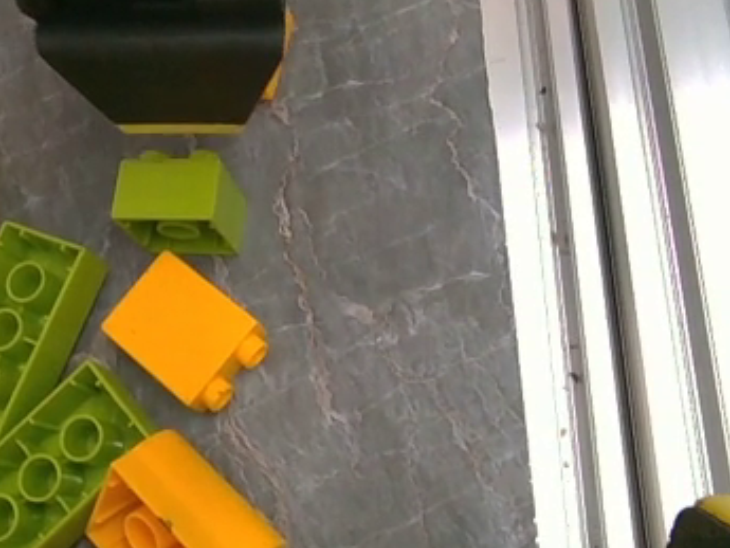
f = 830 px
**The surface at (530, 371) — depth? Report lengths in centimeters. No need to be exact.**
24 centimeters.

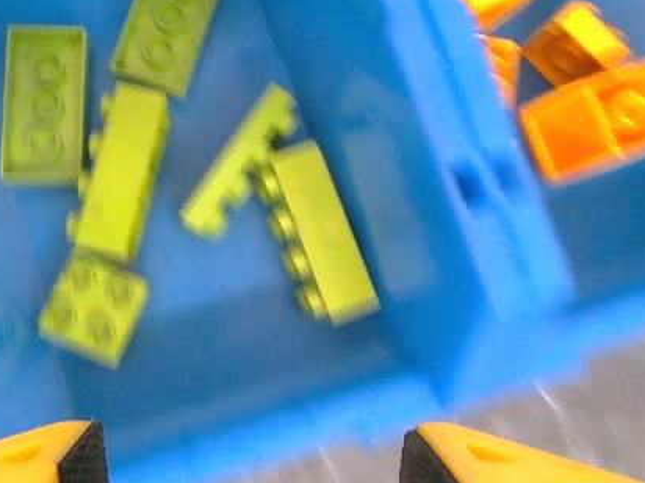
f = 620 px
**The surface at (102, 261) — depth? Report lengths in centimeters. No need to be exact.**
23 centimeters.

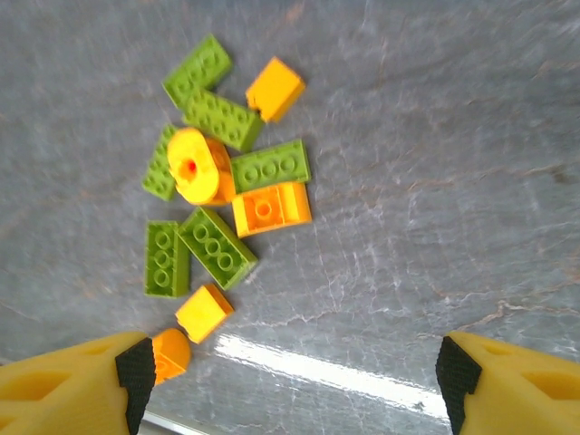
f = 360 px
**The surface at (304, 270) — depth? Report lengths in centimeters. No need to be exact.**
28 centimeters.

